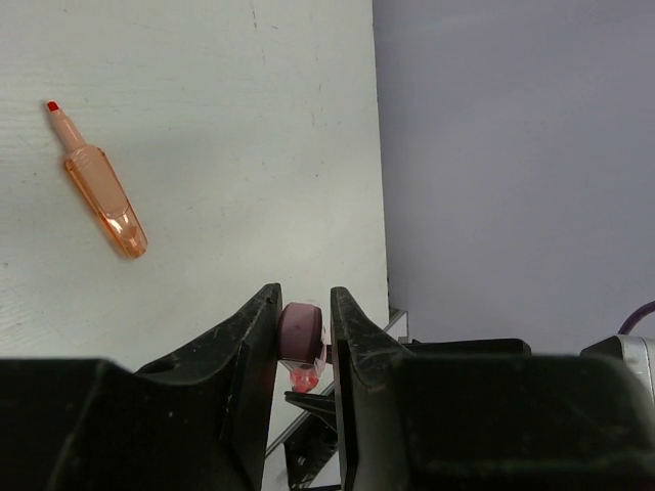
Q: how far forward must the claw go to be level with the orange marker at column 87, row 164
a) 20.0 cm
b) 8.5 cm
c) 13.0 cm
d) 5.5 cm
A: c
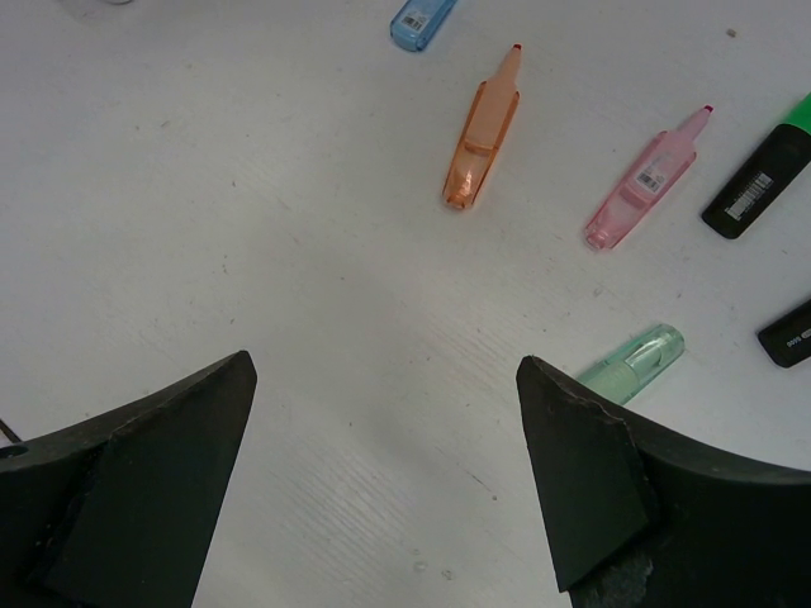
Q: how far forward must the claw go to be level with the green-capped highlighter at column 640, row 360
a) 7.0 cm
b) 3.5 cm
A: a
